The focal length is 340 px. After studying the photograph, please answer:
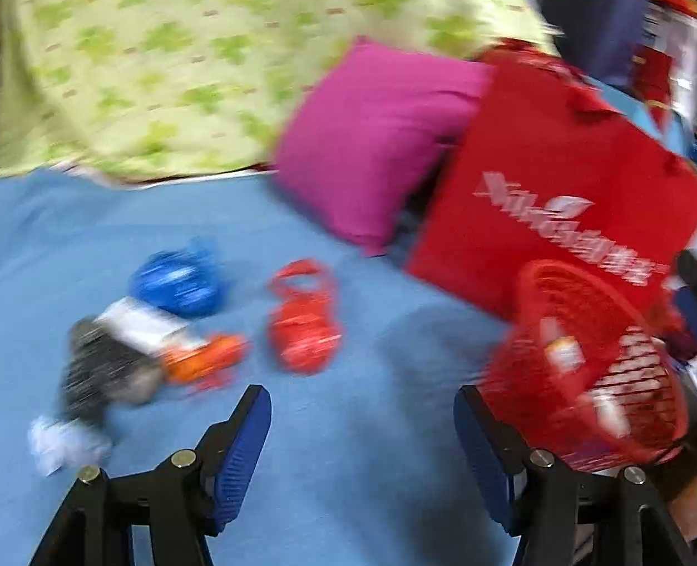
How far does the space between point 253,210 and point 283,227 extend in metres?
0.080

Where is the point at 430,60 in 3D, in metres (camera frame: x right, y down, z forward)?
(0.132, -0.375, 0.472)

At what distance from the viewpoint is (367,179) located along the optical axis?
0.482 m

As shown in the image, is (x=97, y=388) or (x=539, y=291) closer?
(x=97, y=388)

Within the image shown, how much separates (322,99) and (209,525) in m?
0.636

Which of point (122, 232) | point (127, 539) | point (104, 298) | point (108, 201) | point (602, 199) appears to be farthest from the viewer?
point (108, 201)

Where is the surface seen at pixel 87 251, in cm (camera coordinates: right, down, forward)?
(-38.6, -5.4, 39.6)

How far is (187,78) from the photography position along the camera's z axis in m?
0.708

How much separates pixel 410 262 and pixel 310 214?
0.705 ft

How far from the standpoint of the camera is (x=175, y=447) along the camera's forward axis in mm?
224

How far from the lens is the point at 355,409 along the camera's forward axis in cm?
29.2

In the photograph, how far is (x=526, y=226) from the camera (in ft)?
1.157

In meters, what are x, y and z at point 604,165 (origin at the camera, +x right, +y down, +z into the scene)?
(0.263, -0.127, 0.266)

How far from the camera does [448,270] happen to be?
44.8cm

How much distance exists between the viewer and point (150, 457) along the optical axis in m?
0.212

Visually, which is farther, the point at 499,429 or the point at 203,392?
the point at 203,392

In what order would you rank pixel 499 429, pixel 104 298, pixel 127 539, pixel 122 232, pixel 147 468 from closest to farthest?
pixel 127 539
pixel 499 429
pixel 147 468
pixel 104 298
pixel 122 232

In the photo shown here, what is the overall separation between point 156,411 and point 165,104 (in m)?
0.787

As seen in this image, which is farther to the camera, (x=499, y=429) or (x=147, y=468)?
(x=147, y=468)

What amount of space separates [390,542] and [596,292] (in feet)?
1.141

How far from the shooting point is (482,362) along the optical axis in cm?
37.6

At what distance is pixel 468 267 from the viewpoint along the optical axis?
42.8 centimetres

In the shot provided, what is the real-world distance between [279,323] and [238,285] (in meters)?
0.111
